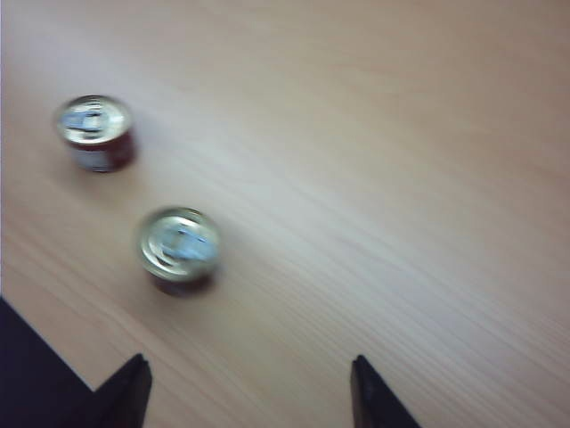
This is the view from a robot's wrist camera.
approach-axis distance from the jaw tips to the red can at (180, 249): 14.9 cm
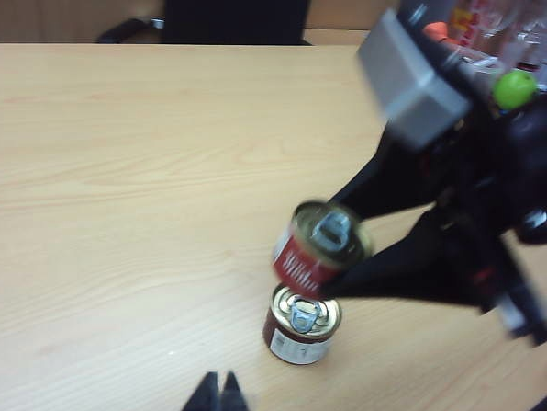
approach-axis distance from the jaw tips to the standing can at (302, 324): 16.5 cm
